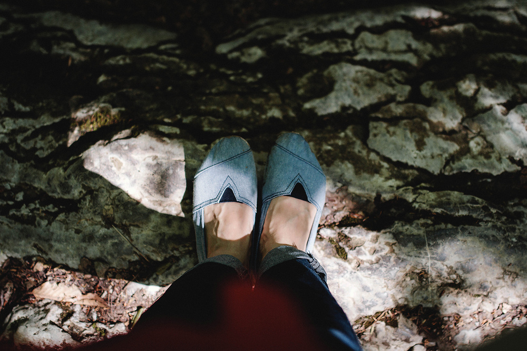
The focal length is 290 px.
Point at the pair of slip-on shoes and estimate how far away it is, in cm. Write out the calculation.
Pixel: (243, 184)
Edges: (194, 194), (321, 169)
Size in the image = √((321 - 194)² + (194 - 169)²) = 129 px
Physical size ≈ 18.9 cm
Depth = focal length × physical size / size in the image = 290 × 18.9 / 129 = 42.5 cm
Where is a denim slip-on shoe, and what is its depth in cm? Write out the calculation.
Pixel: (290, 174)
Edges: (295, 133), (305, 250)
Size in the image = √((305 - 295)² + (250 - 133)²) = 117 px
Physical size ≈ 17.3 cm
Depth = focal length × physical size / size in the image = 290 × 17.3 / 117 = 42.9 cm
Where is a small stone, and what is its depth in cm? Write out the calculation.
Pixel: (143, 169)
Edges: (90, 147), (185, 188)
Size in the image = √((185 - 90)² + (188 - 147)²) = 103 px
Physical size ≈ 15.0 cm
Depth = focal length × physical size / size in the image = 290 × 15.0 / 103 = 42.2 cm
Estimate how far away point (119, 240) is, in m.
0.408
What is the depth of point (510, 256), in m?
0.378
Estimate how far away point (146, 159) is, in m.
0.420
